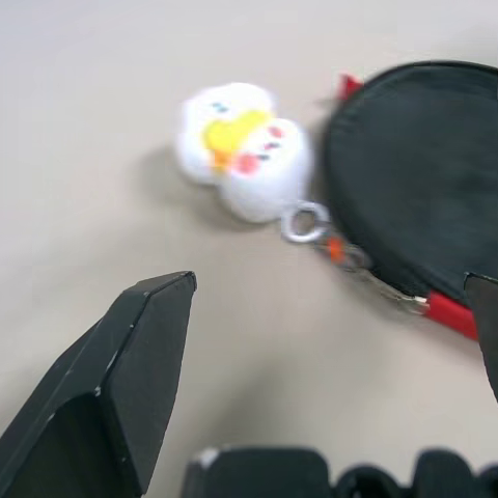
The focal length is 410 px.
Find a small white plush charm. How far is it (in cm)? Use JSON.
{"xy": [246, 150], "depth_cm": 17.7}
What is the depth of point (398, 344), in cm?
16.4
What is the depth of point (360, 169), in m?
0.199
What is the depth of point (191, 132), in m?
0.186
